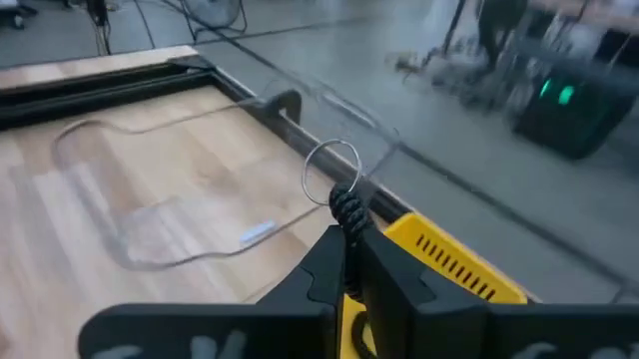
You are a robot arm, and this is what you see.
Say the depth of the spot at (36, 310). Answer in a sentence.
It's 245 mm away.
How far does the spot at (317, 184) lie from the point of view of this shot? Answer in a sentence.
The camera is 396 mm from the spot at (317, 184).
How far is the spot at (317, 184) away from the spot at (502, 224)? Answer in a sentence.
My estimate is 1659 mm.
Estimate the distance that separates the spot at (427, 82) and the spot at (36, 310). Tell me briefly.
~3213 mm
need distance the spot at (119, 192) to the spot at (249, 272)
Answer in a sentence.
That's roughly 173 mm.
